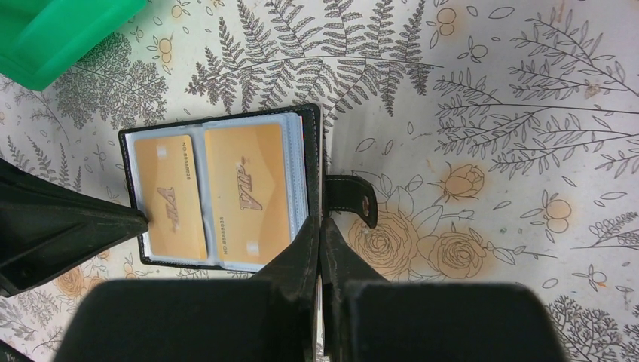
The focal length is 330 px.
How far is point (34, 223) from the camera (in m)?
0.20
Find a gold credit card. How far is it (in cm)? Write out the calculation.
Location: (163, 154)
Edges: (162, 138), (178, 257)
Size in the image = √((178 - 162)² + (257 - 138)²) = 120 px
Actual size ≈ 8.2 cm
Distance = focal length · actual size / size in the image = 330 · 8.2 / 120 = 22.5 cm
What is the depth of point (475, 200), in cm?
16.8
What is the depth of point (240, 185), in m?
0.20
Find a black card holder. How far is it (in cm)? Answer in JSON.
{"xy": [338, 192], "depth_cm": 19.1}
